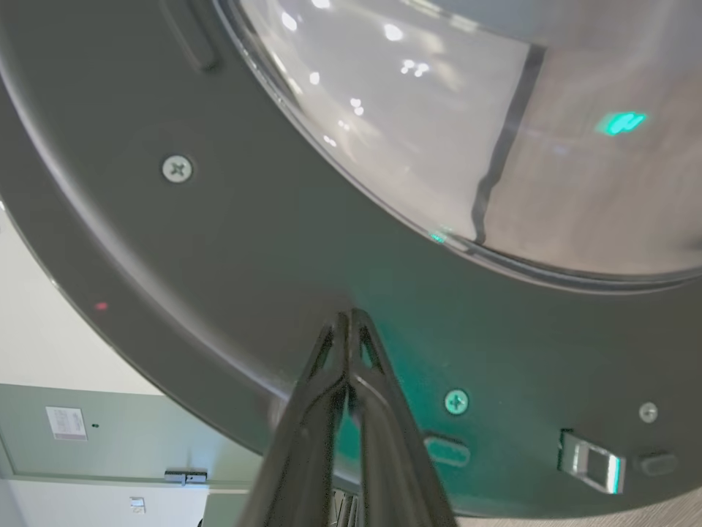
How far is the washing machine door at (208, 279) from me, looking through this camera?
Roughly 11.8 cm.

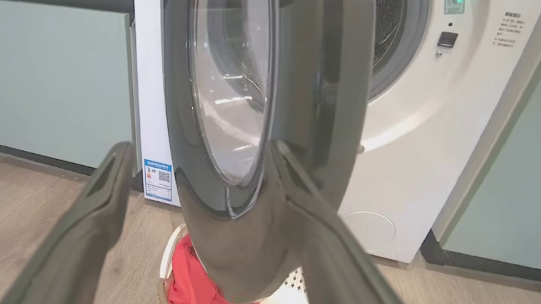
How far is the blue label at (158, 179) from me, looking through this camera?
Roughly 74.6 cm.

